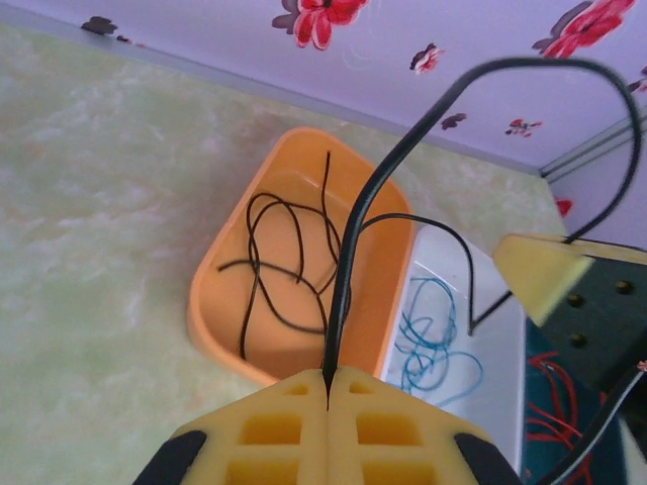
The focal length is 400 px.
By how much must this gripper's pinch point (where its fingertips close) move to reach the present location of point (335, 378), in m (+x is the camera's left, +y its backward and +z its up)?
(-0.001, 0.011, 0.001)

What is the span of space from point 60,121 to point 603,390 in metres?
0.413

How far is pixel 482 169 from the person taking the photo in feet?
2.145

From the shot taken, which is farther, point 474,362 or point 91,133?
point 474,362

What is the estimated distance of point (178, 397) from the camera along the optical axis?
0.973 feet

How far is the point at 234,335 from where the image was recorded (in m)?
0.332

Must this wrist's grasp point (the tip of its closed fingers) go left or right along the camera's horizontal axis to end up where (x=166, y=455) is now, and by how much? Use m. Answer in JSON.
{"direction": "left", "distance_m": 0.024}

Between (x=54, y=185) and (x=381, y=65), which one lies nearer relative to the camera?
(x=54, y=185)

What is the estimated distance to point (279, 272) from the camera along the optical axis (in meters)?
0.380

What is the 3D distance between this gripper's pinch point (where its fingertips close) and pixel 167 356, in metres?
0.248

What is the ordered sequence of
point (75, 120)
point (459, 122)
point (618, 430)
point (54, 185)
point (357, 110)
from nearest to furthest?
1. point (54, 185)
2. point (75, 120)
3. point (618, 430)
4. point (357, 110)
5. point (459, 122)

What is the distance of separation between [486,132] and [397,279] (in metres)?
0.416

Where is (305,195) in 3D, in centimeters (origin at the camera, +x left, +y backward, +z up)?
(1.9, -43.0, 5.0)

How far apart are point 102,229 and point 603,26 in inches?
24.20

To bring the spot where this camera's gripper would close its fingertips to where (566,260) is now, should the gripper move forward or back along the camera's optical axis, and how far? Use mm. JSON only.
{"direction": "forward", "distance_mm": 66}

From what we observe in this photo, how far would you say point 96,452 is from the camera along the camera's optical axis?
0.260m

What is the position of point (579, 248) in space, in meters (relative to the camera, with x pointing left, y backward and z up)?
(-0.112, -0.172, -0.003)

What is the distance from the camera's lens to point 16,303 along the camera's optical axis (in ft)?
0.883

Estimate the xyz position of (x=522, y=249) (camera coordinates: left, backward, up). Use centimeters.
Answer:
(-9.0, -17.8, -0.3)

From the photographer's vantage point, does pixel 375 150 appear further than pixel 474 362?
Yes

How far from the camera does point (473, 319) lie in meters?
0.476

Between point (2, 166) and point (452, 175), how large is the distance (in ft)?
1.752

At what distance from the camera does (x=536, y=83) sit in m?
0.570

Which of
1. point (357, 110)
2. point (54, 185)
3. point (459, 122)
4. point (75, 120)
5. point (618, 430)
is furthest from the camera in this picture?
point (459, 122)

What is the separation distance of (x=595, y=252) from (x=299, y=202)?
0.968ft

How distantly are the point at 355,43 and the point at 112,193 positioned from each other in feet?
1.042

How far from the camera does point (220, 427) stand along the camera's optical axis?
0.215ft
